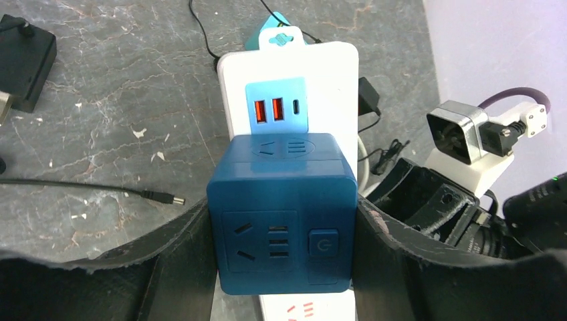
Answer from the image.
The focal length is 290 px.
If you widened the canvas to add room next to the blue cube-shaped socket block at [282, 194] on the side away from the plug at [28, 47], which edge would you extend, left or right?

Right

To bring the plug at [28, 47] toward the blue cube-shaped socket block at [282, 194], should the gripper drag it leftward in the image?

No

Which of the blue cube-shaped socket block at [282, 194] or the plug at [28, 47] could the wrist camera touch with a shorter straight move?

The blue cube-shaped socket block

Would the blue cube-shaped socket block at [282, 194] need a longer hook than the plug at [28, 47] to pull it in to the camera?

No

